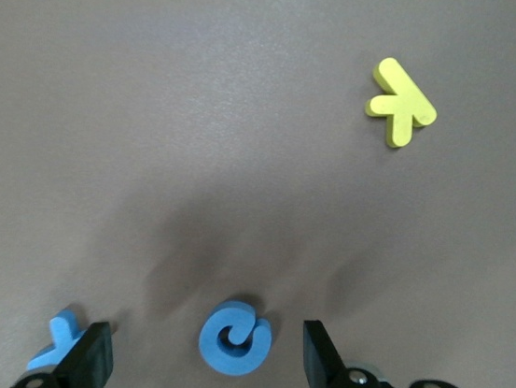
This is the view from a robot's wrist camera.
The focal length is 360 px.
[INFO] the blue letter @ (234, 336) to the yellow letter @ (400, 112) straight line: 120 millimetres
[INFO] the blue letter @ (234, 336) breadth: 31 millimetres
